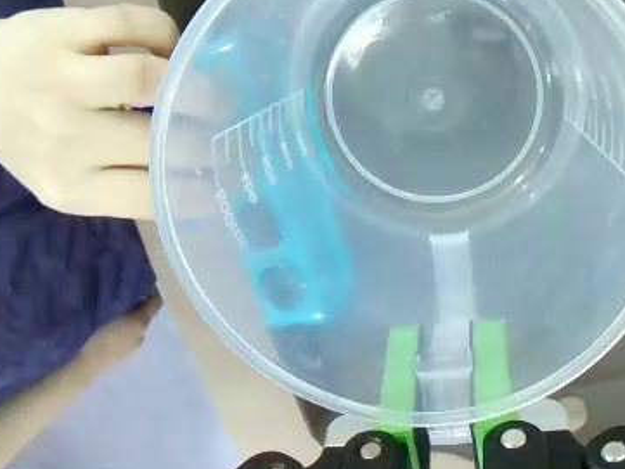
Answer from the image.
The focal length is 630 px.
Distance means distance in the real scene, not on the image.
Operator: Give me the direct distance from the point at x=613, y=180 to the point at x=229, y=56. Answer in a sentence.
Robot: A string stretched from the point at x=613, y=180 to the point at x=229, y=56 would measure 0.087 metres.
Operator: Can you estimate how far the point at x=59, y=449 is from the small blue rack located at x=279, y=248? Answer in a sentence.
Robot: A straight line from the small blue rack located at x=279, y=248 to the point at x=59, y=449 would be 2.297 metres long.
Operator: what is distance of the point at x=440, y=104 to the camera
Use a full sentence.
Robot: The camera's distance to the point at x=440, y=104 comes out to 0.188 metres.
